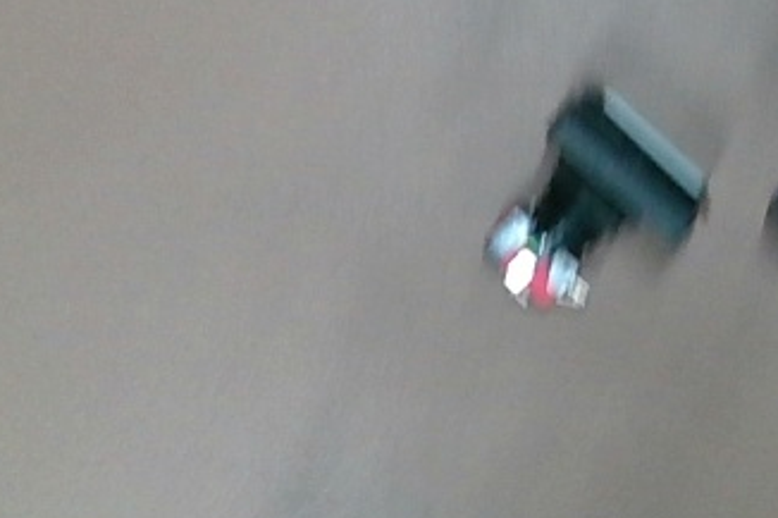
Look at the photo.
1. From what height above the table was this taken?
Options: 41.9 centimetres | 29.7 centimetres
29.7 centimetres
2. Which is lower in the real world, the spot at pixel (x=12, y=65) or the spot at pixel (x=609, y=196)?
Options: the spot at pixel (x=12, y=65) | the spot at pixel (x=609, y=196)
the spot at pixel (x=12, y=65)
